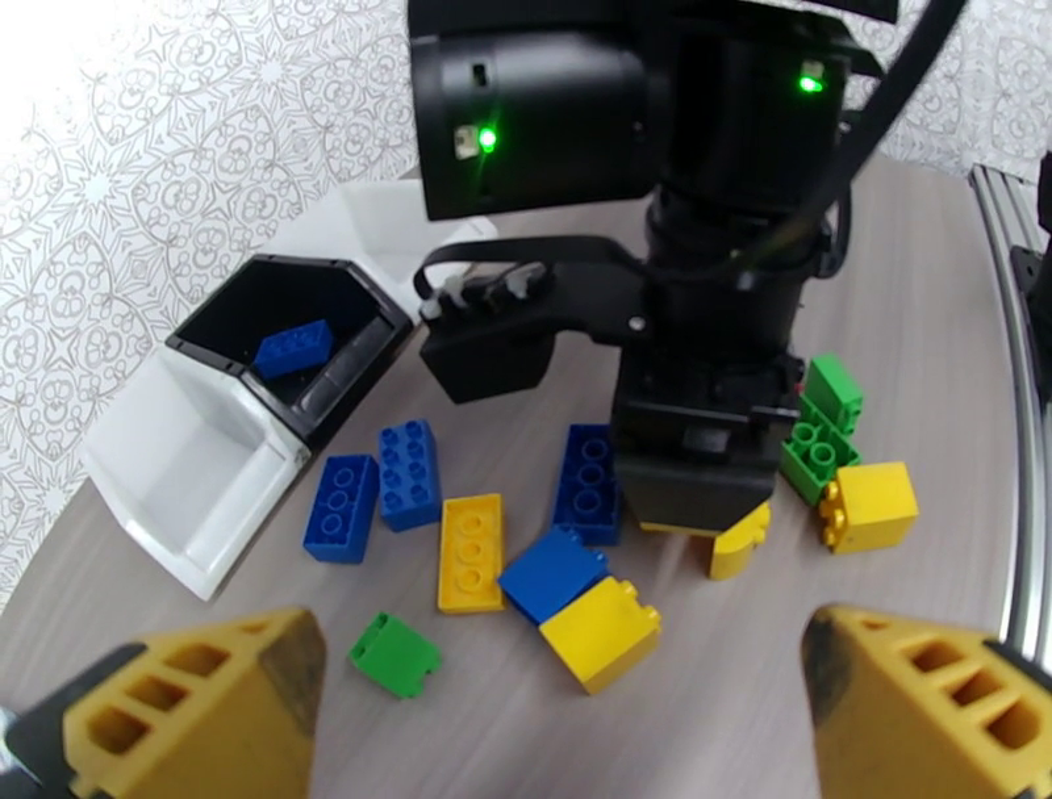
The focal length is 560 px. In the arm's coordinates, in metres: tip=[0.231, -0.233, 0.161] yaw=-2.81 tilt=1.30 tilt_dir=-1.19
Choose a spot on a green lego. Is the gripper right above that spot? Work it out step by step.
Green lego: pixel (392, 653)
Spot straight below the gripper: (620, 754)
Gap right in the picture ≈ -0.099 m
Gap up in the picture ≈ 0.046 m
Picture right, in the arm's axes = (cos(yaw), sin(yaw)) = (cos(-2.81), sin(-2.81)) = (-0.946, -0.326)
Picture up, in the arm's axes = (-sin(yaw), cos(yaw)) = (0.326, -0.946)
Move = gap right × picture right + gap up × picture up = -0.099 × (-0.946, -0.326) + 0.046 × (0.326, -0.946) = (0.109, -0.011) m
Target = tip + move = (0.231, -0.233) + (0.109, -0.011) = (0.340, -0.244) m
Distance to move = √(0.109² + (-0.011)²) = 0.110 m
Lined up (within 0.02 m)? 0.110 ≥ 0.02, so no
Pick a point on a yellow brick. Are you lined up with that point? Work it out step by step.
Yellow brick: pixel (867, 509)
Spot straight below the gripper: (620, 754)
Gap right in the picture ≈ 0.127 m
Gap up in the picture ≈ 0.086 m
Picture right, in the arm's axes = (cos(yaw), sin(yaw)) = (cos(-2.81), sin(-2.81)) = (-0.946, -0.326)
Picture up, in the arm's axes = (-sin(yaw), cos(yaw)) = (0.326, -0.946)
Move = gap right × picture right + gap up × picture up = 0.127 × (-0.946, -0.326) + 0.086 × (0.326, -0.946) = (-0.092, -0.123) m
Target = tip + move = (0.231, -0.233) + (-0.092, -0.123) = (0.139, -0.356) m
Distance to move = √((-0.092)² + (-0.123)²) = 0.154 m
Lined up (within 0.02 m)? 0.154 ≥ 0.02, so no
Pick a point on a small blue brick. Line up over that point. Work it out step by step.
Small blue brick: pixel (349, 489)
Spot straight below the gripper: (620, 754)
Gap right in the picture ≈ -0.145 m
Gap up in the picture ≈ 0.148 m
Picture right, in the arm's axes = (cos(yaw), sin(yaw)) = (cos(-2.81), sin(-2.81)) = (-0.946, -0.326)
Picture up, in the arm's axes = (-sin(yaw), cos(yaw)) = (0.326, -0.946)
Move = gap right × picture right + gap up × picture up = -0.145 × (-0.946, -0.326) + 0.148 × (0.326, -0.946) = (0.185, -0.093) m
Target = tip + move = (0.231, -0.233) + (0.185, -0.093) = (0.416, -0.326) m
Distance to move = √(0.185² + (-0.093)²) = 0.207 m
Lined up already (within 0.02 m)? 0.207 ≥ 0.02, so no
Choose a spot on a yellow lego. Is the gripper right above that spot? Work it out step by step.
Yellow lego: pixel (600, 634)
Spot straight below the gripper: (620, 754)
Gap right in the picture ≈ -0.003 m
Gap up in the picture ≈ 0.050 m
Picture right, in the arm's axes = (cos(yaw), sin(yaw)) = (cos(-2.81), sin(-2.81)) = (-0.946, -0.326)
Picture up, in the arm's axes = (-sin(yaw), cos(yaw)) = (0.326, -0.946)
Move = gap right × picture right + gap up × picture up = -0.003 × (-0.946, -0.326) + 0.050 × (0.326, -0.946) = (0.019, -0.046) m
Target = tip + move = (0.231, -0.233) + (0.019, -0.046) = (0.250, -0.279) m
Distance to move = √(0.019² + (-0.046)²) = 0.050 m
Lined up (within 0.02 m)? 0.050 ≥ 0.02, so no
